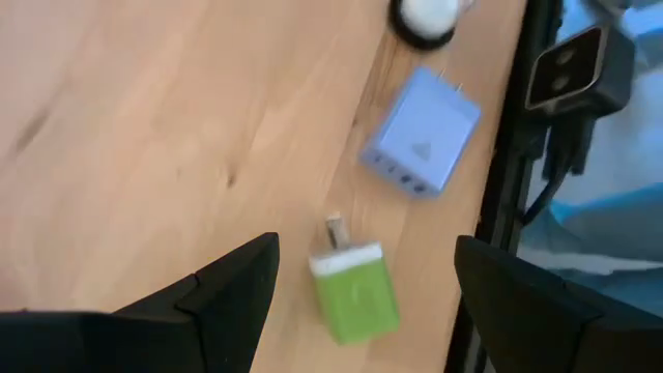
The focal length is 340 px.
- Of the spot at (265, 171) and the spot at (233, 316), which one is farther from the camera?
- the spot at (265, 171)
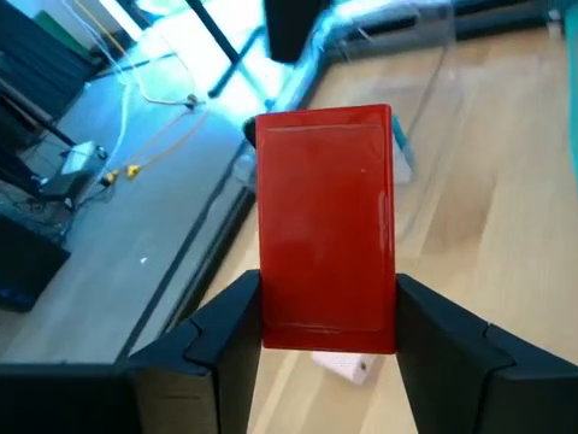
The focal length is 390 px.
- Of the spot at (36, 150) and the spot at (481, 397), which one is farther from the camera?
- the spot at (36, 150)
